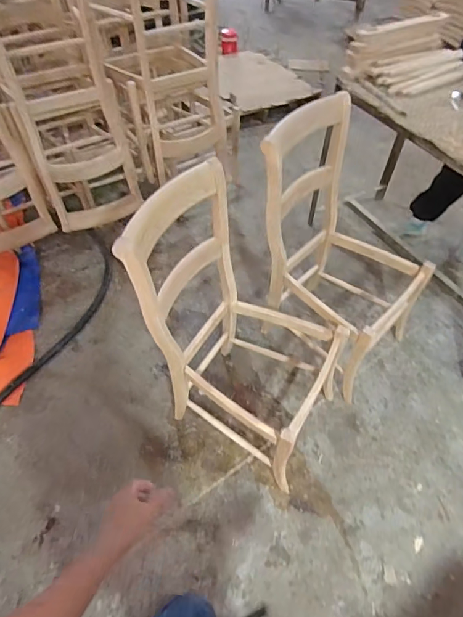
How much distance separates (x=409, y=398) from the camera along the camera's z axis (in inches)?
65.54

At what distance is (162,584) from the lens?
123.5cm

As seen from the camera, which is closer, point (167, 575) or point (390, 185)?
point (167, 575)

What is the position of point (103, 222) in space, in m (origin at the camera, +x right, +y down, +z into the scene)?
(-0.703, -0.464, 2.217)

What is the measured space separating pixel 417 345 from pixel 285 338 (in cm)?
60.6

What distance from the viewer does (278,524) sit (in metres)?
1.37

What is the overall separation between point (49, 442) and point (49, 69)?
1799 millimetres

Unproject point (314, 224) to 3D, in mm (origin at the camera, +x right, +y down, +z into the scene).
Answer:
(482, -483, 2348)

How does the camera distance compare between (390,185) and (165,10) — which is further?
(390,185)

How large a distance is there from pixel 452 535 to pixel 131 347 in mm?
1418

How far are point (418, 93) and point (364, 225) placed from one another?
0.81 metres

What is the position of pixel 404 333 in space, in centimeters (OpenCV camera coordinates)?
(80.7, 12.2, 186.2)

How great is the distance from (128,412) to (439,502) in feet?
3.99

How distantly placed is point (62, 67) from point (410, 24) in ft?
5.31

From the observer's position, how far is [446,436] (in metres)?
1.58

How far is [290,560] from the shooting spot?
4.245 feet

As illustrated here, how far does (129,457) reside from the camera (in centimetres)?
148.1

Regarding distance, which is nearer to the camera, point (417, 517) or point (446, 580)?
point (446, 580)

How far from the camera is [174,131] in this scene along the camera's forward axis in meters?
2.17

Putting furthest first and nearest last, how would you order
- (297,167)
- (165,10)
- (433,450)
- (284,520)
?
(297,167), (165,10), (433,450), (284,520)

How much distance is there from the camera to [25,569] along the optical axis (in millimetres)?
1252

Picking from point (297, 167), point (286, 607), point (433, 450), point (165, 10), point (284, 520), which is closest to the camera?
point (286, 607)

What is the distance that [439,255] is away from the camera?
7.085 feet
